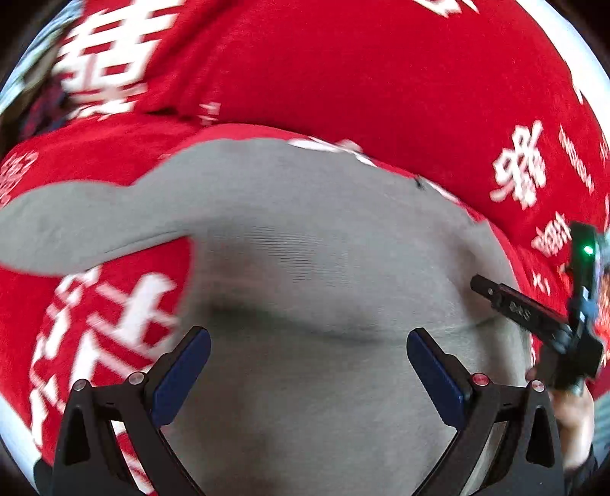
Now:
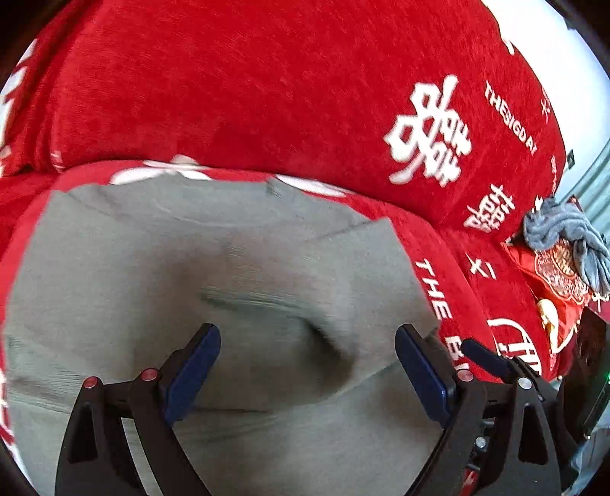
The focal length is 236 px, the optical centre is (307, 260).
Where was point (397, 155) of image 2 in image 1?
[499, 178]
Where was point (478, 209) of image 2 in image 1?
[543, 232]
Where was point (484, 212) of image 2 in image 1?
[548, 236]
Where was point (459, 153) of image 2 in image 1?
[537, 184]
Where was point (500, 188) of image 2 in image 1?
[562, 218]
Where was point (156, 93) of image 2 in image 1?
[343, 85]
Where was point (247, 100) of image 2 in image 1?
[412, 114]
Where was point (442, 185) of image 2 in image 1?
[523, 208]
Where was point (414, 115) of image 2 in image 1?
[513, 150]
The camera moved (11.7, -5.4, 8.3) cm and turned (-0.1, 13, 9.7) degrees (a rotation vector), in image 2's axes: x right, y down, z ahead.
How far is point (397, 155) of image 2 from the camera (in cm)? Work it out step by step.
In image 1: (499, 178)
Lens distortion: too large to triangulate
Depth ≈ 29.6 cm
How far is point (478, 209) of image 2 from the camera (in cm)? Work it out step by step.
In image 1: (543, 232)
Lens distortion: too large to triangulate
Depth ≈ 44.4 cm
